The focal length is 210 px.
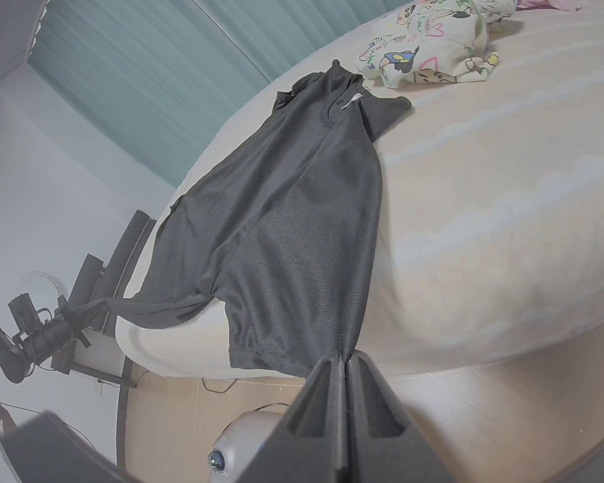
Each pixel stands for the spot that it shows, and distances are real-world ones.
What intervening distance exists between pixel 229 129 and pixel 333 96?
78.2 cm

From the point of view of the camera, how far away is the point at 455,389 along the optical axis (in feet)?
1.053

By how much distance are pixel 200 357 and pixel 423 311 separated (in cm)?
29.1

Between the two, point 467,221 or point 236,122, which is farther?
point 236,122

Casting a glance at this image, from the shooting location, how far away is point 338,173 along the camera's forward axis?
157 millimetres

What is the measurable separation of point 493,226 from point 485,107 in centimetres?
11.0

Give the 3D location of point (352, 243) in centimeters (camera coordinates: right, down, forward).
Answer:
(2.9, 0.1, 12.4)

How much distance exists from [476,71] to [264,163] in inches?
10.23

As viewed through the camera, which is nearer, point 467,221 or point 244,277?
point 467,221

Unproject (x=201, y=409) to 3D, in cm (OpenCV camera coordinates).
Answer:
(-47.4, 72.8, 77.4)

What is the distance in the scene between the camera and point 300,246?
14.9 centimetres

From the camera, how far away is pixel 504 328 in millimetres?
89

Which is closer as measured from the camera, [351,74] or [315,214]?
[315,214]

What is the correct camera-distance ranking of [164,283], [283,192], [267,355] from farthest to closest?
1. [164,283]
2. [283,192]
3. [267,355]

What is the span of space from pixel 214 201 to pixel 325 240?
281 mm

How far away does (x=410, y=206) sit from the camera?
4.64 inches

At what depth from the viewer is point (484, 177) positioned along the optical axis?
0.093 meters

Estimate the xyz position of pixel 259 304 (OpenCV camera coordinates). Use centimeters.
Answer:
(-3.2, 4.5, 15.5)

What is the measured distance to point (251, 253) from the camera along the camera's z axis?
7.13 inches

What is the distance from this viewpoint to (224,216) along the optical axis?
28.2 centimetres

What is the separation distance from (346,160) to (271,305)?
0.394 ft

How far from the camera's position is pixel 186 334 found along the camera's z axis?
0.251 m

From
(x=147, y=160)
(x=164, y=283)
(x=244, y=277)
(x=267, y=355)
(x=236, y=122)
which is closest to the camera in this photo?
(x=267, y=355)
